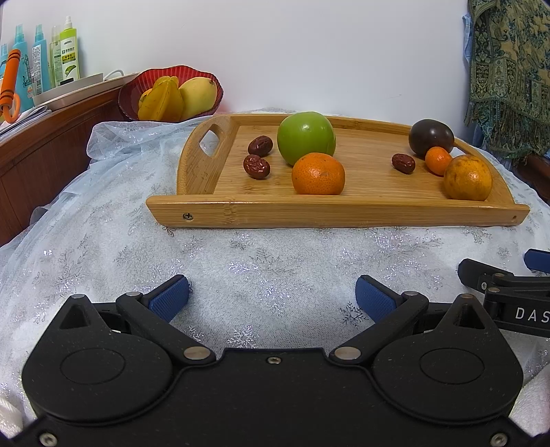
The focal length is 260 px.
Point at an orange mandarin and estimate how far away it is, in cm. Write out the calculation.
Pixel: (318, 174)
Opposite edges: (291, 173), (345, 174)
Span in pixels = sqrt((345 - 291)**2 + (174 - 173)**2) = 54 px
Actual span ~ 4.2 cm
Distance from the camera = focal length * actual span / span in pixels = 260 * 4.2 / 54 = 20.2 cm
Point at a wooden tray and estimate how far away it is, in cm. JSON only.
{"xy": [343, 213], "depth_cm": 18.0}
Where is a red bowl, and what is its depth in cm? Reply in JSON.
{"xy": [134, 93], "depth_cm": 43.2}
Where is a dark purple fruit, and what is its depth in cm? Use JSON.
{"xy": [430, 137], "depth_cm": 26.6}
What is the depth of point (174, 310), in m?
0.119
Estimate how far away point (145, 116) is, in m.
0.396
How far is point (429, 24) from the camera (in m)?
0.451
